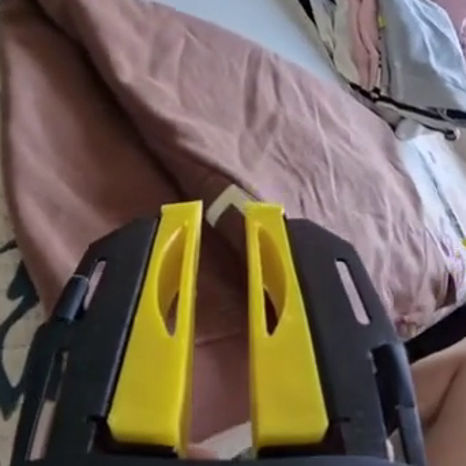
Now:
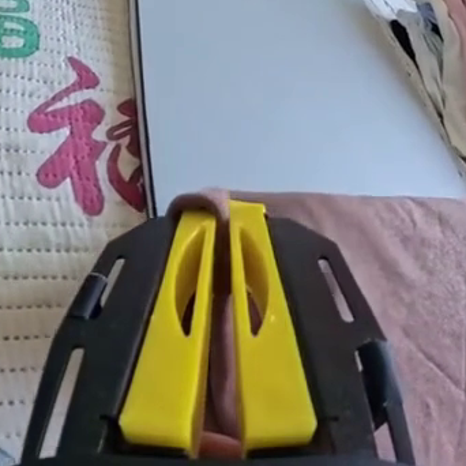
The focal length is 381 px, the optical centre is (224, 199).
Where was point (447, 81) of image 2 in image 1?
[337, 31]
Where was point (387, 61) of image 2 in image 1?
[287, 13]
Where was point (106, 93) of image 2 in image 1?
out of view
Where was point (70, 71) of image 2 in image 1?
out of view
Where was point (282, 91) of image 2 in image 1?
out of view
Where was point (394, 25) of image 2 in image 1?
out of view
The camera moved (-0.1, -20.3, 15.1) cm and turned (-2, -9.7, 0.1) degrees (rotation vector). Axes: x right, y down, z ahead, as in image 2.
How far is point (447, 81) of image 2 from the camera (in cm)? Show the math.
In image 1: (337, 31)
Lens distortion: too large to triangulate
Estimated depth ≈ 59.0 cm
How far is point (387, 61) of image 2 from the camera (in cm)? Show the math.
In image 1: (287, 13)
Lens distortion: too large to triangulate
Estimated depth ≈ 55.3 cm
